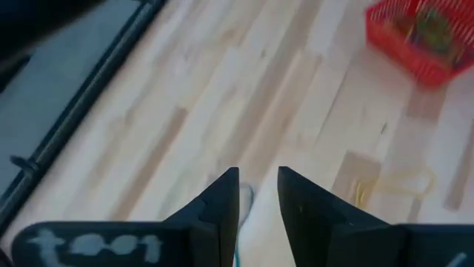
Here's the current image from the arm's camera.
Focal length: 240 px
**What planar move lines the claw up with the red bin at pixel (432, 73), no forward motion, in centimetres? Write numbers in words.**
twenty-four centimetres right, then three centimetres up

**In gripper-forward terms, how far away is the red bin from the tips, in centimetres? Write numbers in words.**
twenty-two centimetres

